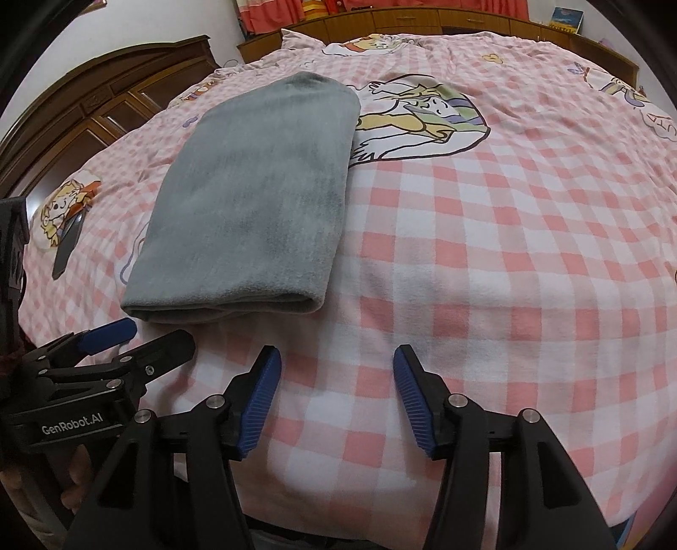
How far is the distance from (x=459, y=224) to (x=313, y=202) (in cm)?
7.8

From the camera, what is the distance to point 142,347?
102 mm

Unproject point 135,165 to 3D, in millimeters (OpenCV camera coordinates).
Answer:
(-451, -265, 399)

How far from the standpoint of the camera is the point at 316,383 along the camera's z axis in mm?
110

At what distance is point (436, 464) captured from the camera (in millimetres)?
80

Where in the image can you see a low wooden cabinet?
(444,16)

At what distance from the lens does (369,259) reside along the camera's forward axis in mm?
122

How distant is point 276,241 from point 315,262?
0.019 m

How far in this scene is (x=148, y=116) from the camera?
2.458ft

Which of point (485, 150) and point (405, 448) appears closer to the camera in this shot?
point (405, 448)

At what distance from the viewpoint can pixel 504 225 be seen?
0.404 ft

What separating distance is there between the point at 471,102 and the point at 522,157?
12.7cm

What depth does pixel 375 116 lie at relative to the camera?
0.679ft

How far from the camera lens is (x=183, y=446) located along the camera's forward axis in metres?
0.060

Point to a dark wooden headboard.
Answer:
(105, 110)

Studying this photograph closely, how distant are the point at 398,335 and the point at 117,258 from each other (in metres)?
0.266

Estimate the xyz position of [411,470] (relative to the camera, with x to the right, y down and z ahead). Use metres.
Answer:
(0.028, 0.073, 0.081)

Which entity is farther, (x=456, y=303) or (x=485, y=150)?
(x=485, y=150)

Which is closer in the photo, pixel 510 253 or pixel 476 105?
pixel 510 253
